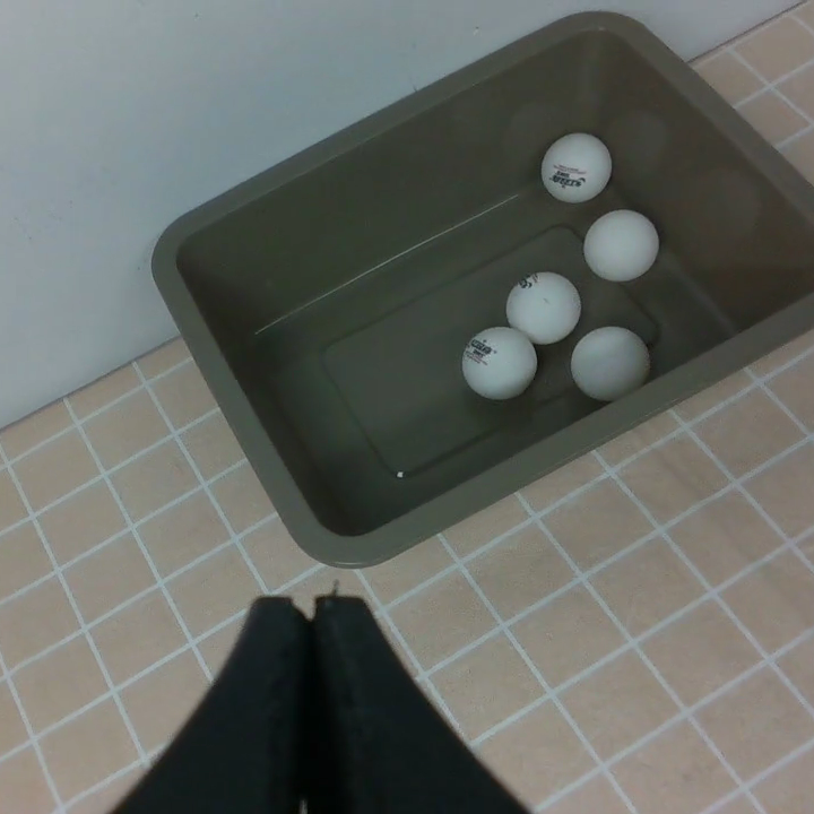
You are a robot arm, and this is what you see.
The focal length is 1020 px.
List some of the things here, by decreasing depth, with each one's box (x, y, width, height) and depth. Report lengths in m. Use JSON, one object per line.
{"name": "white ping pong ball", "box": [542, 132, 70, 72], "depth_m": 0.596}
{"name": "white ping pong ball", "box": [583, 209, 76, 74], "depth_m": 0.568}
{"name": "white ping pong ball", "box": [506, 272, 75, 73], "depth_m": 0.554}
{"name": "white ping pong ball", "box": [462, 327, 75, 73], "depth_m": 0.548}
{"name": "white ping pong ball", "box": [571, 327, 79, 74], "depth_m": 0.538}

